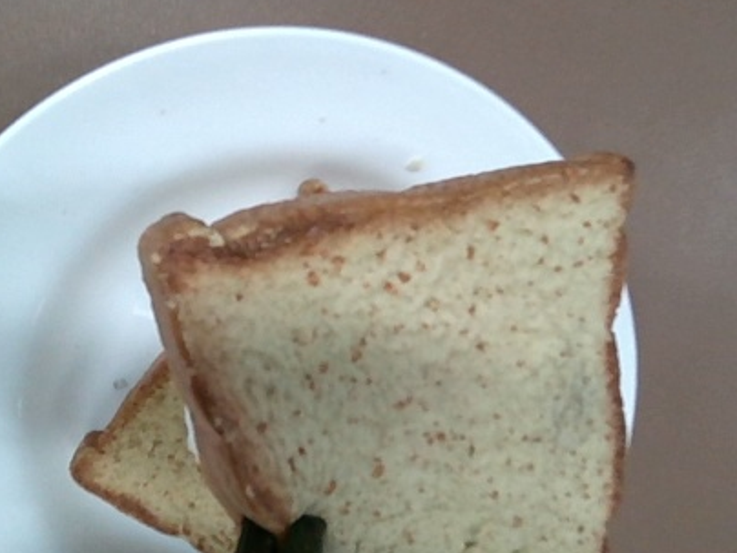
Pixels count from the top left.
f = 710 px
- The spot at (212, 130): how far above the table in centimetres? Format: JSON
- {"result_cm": 2.2}
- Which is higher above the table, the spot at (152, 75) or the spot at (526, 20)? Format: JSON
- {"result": "spot at (152, 75)"}
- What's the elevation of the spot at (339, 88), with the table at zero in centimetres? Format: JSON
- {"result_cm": 2.6}
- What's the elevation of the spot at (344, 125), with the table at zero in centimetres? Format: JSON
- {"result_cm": 2.1}
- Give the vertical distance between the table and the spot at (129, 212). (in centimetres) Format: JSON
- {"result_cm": 1.7}
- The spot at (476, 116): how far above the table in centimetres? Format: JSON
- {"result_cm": 3.0}
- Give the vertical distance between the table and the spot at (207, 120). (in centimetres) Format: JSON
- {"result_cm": 2.3}
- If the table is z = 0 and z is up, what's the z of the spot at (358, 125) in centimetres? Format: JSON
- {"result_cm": 2.2}
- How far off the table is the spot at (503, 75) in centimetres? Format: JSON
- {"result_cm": 0.0}
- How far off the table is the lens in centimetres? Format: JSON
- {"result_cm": 23.0}
